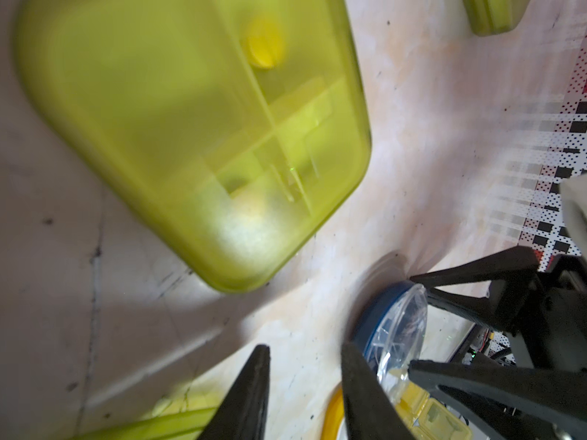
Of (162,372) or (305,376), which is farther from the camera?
(305,376)

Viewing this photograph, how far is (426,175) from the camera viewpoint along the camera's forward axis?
0.16 m

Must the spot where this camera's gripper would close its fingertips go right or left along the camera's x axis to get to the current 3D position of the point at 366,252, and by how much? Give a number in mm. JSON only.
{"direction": "right", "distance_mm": 38}

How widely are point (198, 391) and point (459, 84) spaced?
206 mm

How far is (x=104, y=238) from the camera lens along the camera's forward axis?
0.06 m

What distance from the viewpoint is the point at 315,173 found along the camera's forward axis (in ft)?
0.24

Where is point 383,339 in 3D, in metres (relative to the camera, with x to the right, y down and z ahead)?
(0.056, 0.069, 0.152)

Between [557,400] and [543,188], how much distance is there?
578 mm

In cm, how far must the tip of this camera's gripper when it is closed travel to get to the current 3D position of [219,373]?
3.4

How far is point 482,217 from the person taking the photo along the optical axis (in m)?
0.27

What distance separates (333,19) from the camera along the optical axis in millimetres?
63

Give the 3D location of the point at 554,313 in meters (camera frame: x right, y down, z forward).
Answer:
(0.159, 0.053, 0.143)

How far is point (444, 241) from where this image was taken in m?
0.21

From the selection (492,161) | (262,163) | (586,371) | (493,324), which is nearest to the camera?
(262,163)

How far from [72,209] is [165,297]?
1.30 inches

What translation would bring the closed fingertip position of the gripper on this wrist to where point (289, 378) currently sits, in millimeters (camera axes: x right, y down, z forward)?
(-6, 27, 33)

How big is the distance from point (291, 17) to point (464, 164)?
0.19 metres

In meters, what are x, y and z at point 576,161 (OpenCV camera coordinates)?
(0.538, -0.104, 0.444)

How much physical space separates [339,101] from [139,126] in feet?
0.17

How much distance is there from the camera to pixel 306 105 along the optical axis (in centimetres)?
6.5

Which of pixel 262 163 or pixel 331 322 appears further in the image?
pixel 331 322

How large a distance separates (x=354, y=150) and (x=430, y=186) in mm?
111

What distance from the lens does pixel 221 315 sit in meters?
0.09

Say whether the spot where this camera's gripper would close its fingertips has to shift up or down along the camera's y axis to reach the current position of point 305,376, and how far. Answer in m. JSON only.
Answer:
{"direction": "down", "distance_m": 0.032}

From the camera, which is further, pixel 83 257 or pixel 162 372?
pixel 162 372

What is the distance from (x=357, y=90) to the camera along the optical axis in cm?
7.5

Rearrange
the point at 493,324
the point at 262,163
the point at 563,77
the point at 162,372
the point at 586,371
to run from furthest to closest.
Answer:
the point at 563,77
the point at 493,324
the point at 586,371
the point at 162,372
the point at 262,163
